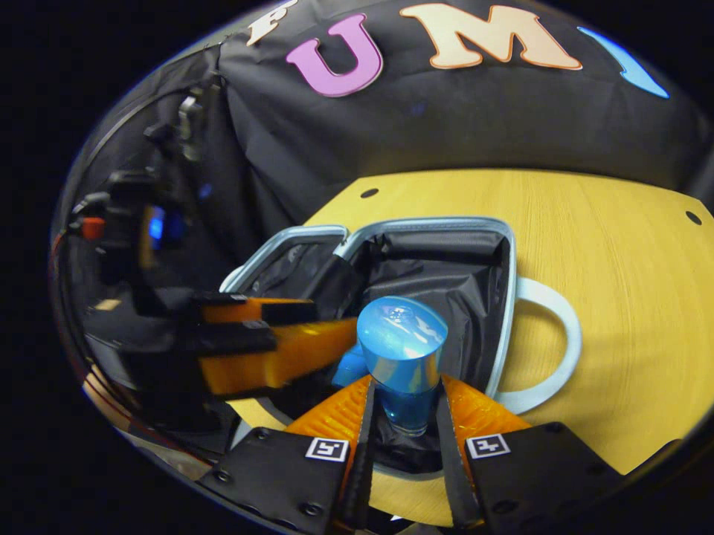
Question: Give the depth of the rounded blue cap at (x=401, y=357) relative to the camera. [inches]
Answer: 3.1 inches

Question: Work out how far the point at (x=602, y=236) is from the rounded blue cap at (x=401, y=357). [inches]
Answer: 16.6 inches

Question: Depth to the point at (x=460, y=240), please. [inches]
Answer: 11.5 inches

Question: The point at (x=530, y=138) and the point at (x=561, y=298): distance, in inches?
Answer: 19.3 inches

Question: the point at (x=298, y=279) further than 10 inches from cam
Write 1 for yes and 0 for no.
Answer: 1

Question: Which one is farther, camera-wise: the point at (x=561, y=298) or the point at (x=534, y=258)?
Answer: the point at (x=534, y=258)

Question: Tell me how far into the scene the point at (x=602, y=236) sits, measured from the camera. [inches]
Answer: 9.2 inches

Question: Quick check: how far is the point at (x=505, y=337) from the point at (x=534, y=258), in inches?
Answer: 7.9 inches

